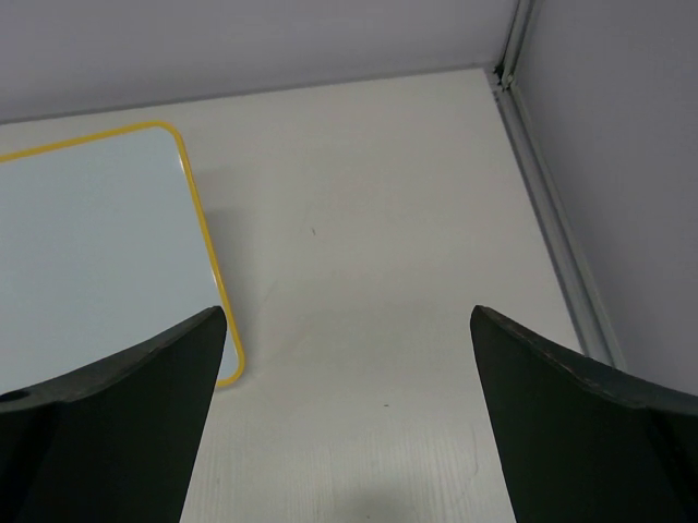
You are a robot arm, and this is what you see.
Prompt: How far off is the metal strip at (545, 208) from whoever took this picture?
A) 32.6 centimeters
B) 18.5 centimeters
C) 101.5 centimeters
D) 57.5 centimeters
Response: D

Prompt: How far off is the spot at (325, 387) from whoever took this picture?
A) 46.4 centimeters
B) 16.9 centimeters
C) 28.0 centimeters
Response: A

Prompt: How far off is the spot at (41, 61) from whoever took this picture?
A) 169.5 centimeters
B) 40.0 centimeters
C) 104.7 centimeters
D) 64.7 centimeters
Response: D

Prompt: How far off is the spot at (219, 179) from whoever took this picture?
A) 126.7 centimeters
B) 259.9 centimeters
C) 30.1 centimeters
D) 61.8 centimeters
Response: D

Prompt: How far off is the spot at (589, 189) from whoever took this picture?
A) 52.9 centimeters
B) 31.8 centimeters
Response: A

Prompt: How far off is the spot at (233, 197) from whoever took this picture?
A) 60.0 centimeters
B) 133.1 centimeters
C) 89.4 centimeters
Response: A

